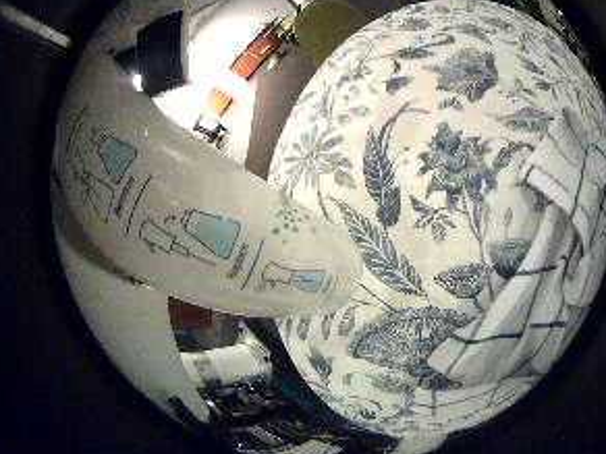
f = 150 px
Prompt: Find the depth of pixel [333, 57]. Give it in metres.
Response: I'd estimate 0.190 m.

Prompt: Depth reading at pixel [372, 112] in metres?
Response: The camera is 0.139 m from pixel [372, 112].

Prompt: Guess how far the blue floral tablecloth at [397, 162] is from the lens. Give it in metres.
Response: Roughly 0.122 m.

Prompt: depth from camera for pixel [391, 314]
Give it in metres.
Response: Pixel [391, 314] sits about 0.122 m away.

Prompt: what is distance between pixel [411, 121] and pixel [372, 112]
Give it in metres.
Response: Roughly 0.051 m.

Prompt: Distance from pixel [333, 57] to the blue floral tablecloth at [397, 162] in metres?
Response: roughly 0.289 m

Prompt: Order pixel [214, 129] and pixel [262, 100] by distance to the camera: which is closest?
Response: Pixel [262, 100] is the nearer one.

Prompt: Please give distance of pixel [214, 129] from pixel [341, 48]. Give it in metres.
Response: Just about 4.381 m.

